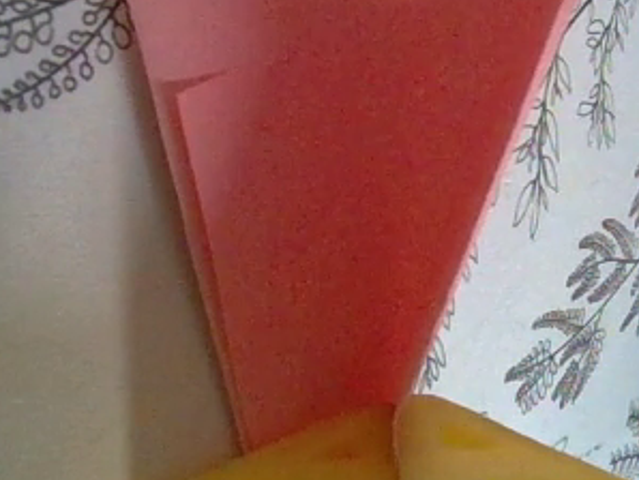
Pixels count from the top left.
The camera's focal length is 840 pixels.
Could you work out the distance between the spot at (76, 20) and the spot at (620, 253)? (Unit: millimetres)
About 117 millimetres.
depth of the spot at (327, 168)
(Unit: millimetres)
About 83 millimetres.
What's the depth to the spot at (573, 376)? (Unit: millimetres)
About 145 millimetres.
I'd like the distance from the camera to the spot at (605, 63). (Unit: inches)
About 5.6 inches.
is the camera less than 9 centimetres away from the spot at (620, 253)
No.
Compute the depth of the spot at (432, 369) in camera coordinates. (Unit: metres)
About 0.113 metres.
